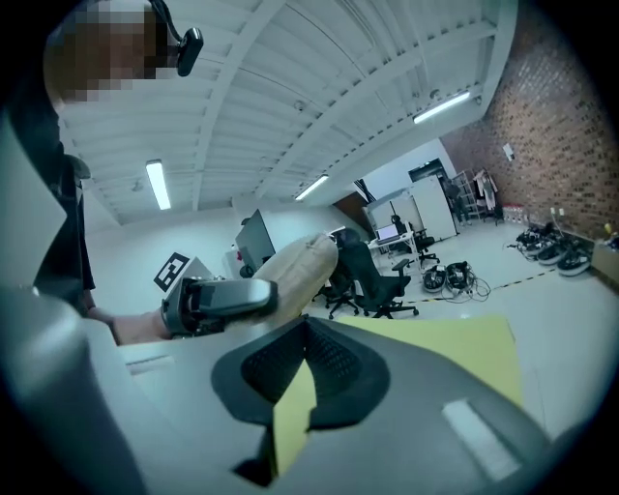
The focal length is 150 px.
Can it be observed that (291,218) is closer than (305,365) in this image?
No

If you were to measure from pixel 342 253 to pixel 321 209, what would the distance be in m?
4.015

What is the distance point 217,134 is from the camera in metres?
1.502

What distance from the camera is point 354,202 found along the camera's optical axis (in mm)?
4596

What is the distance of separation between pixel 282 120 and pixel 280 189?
2182mm

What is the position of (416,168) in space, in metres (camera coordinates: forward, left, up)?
(5.463, -5.058, 3.680)

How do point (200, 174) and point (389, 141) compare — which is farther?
point (389, 141)

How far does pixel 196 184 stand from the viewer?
2.061 meters

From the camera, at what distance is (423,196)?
3.406m

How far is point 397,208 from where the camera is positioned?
399.6cm

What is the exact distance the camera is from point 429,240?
2282 millimetres

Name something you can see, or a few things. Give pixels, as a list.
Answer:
- case (295, 263)

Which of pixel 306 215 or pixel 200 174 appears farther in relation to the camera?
pixel 306 215

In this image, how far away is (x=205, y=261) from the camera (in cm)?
273.3

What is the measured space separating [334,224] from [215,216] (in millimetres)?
3812

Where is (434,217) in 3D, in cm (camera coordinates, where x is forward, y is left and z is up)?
(331.7, -354.4, 84.1)

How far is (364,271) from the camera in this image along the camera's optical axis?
4.191 ft

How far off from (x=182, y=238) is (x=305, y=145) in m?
3.059
